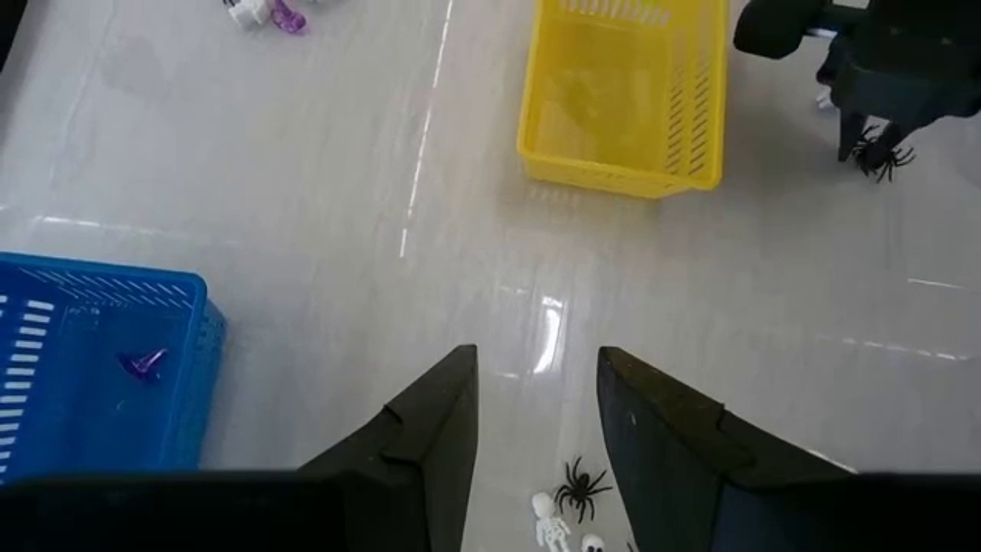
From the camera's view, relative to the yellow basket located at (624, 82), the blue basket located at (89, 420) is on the left.
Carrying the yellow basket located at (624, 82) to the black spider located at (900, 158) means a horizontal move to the right in the frame.
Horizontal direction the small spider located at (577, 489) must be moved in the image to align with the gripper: left.
